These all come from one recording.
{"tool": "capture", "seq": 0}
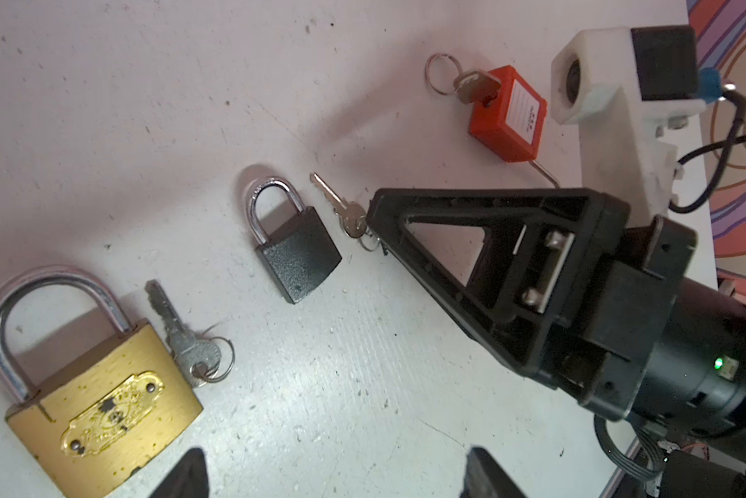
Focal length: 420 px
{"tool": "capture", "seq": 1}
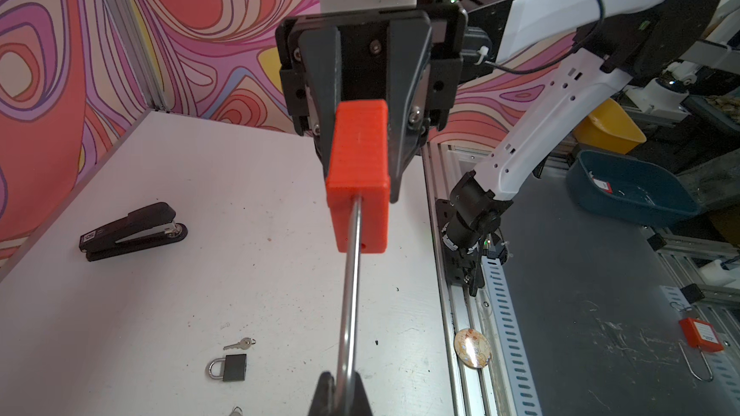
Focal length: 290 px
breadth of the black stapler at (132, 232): 6.6 cm
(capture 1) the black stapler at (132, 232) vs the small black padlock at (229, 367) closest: the small black padlock
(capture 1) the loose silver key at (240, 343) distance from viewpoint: 42.9 cm
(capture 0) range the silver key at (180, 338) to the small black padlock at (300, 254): 5.8 cm
